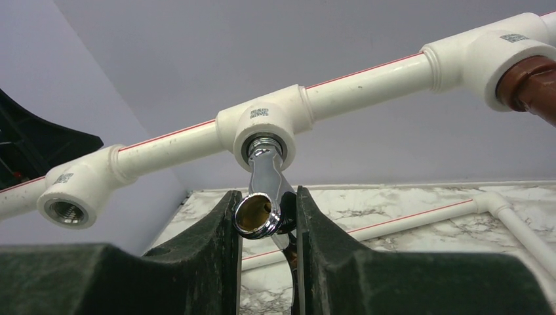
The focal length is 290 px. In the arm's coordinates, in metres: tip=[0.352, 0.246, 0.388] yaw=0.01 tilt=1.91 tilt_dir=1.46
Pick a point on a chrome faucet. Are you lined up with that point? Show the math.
Chrome faucet: at (265, 176)
Where the gripper would land if it went straight down: (269, 195)
Offset right in the picture ≈ 0.004 m
Offset up in the picture ≈ -0.007 m, ignoring height (the point only appears above the landing spot because of the viewpoint)
Picture right, in the arm's axes = (cos(yaw), sin(yaw)) = (cos(0.01), sin(0.01)) = (1.000, 0.010)
Picture up, in the arm's axes = (-sin(yaw), cos(yaw)) = (-0.010, 1.000)
Move = offset right · picture right + offset up · picture up = 0.004 · (1.000, 0.010) + (-0.007) · (-0.010, 1.000) = (0.004, -0.007) m
New position = tip + move = (0.352, 0.246) + (0.004, -0.007) = (0.356, 0.239) m
Length of the move = √(0.004² + (-0.007)²) = 0.008 m
Lined up (within 0.02 m)? 0.008 < 0.02, so yes
